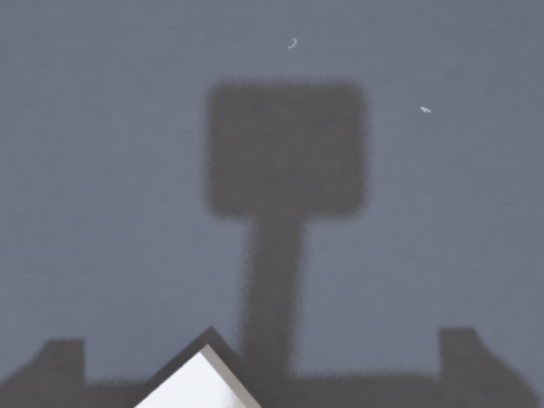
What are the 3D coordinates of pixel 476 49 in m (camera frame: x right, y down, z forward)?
(0.074, -0.056, 0.219)

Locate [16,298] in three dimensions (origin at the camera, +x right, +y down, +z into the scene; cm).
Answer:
(-8.4, 3.1, 19.9)

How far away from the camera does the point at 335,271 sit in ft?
0.670

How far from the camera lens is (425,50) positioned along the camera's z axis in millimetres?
218

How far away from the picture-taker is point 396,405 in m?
0.198

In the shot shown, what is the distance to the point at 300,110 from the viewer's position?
0.699 ft

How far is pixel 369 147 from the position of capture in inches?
8.33

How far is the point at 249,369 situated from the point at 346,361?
32 mm

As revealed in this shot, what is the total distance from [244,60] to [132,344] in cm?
10.4

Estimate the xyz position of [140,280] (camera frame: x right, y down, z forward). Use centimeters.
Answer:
(-4.4, 2.6, 20.1)

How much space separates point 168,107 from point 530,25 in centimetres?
13.4

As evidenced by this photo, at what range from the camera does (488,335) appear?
0.203 m

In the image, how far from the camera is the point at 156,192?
0.206 metres

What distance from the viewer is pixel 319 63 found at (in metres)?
0.216

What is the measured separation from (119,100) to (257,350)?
97 mm

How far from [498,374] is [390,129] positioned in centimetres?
9.1

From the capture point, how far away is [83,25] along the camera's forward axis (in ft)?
0.705
